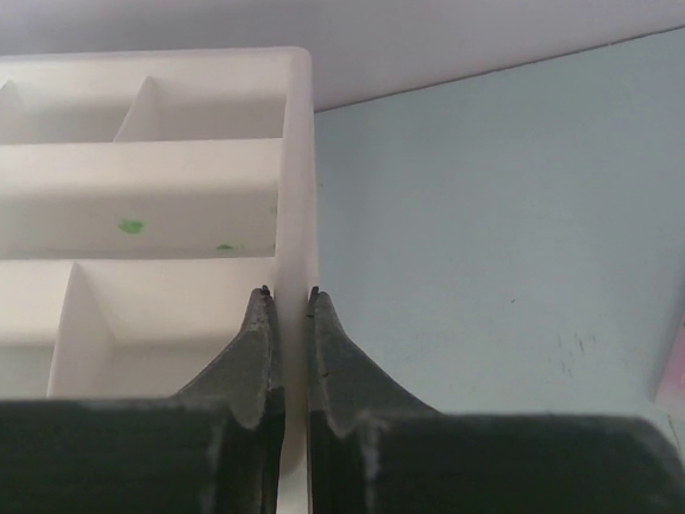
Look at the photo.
Which one's nearer, the spot at pixel (x=591, y=73) or the spot at pixel (x=219, y=101)? Reply in plain English.
Answer: The spot at pixel (x=219, y=101) is closer.
Which is closer to where the photo was taken from, the spot at pixel (x=439, y=257) or the spot at pixel (x=275, y=359)? Reply in plain English.
Answer: The spot at pixel (x=275, y=359) is closer to the camera.
the camera and the spot at pixel (x=602, y=194) less than 18 cm apart?
Answer: No.
Please report the distance between the lens and the spot at pixel (x=182, y=60). [centimetres] Reply in plain English.
Answer: It's roughly 22.0 cm from the lens.
Say the depth of the spot at pixel (x=253, y=311). [centimetres] Reply in plain English.
Answer: The spot at pixel (x=253, y=311) sits about 12.7 cm away.
Taking depth into account, what's the distance between the spot at pixel (x=182, y=60) and the spot at pixel (x=591, y=73)? [centimetres] Reply in plain English.
Answer: 37.9 cm
How far is the spot at pixel (x=219, y=101) from the spot at pixel (x=253, y=311)? [centimetres] Reply in plain English.
Answer: It comes to 13.8 cm.
